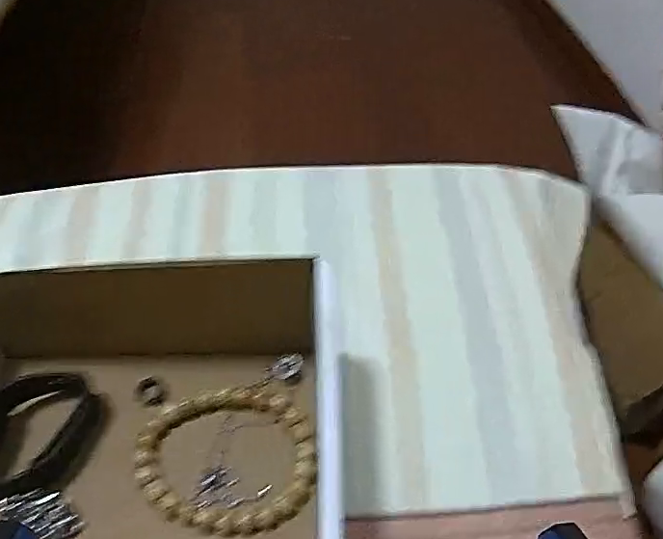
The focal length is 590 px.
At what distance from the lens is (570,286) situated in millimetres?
325

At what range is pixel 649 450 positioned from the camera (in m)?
0.686

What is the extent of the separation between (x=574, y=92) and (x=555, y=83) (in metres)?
0.047

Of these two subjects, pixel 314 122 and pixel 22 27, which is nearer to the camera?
pixel 314 122

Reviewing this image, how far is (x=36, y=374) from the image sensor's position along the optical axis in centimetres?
25.5

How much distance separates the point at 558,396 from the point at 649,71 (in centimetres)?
97.0

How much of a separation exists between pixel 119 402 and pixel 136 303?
0.178 feet

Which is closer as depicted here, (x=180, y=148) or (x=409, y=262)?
(x=409, y=262)

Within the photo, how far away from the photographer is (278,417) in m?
0.262

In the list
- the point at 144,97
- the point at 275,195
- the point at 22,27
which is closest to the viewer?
the point at 275,195

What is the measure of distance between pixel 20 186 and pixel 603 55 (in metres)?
1.224

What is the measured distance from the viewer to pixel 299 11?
4.626 feet

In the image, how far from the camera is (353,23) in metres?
1.364

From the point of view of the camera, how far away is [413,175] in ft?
1.198

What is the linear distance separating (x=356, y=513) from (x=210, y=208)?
19.6cm

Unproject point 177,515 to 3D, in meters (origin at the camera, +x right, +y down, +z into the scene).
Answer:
(-0.065, 0.103, 0.231)

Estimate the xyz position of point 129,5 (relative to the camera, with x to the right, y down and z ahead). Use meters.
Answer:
(-0.539, -0.756, 1.478)

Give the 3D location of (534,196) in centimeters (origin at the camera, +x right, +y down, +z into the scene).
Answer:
(12.9, -4.9, 36.4)

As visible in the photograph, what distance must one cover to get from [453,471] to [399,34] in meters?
1.271

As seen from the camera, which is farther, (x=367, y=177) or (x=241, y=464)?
(x=367, y=177)

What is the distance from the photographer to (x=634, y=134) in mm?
756

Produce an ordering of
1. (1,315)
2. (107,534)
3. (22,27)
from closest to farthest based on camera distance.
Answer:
(107,534)
(1,315)
(22,27)

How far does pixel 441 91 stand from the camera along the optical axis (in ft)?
3.903
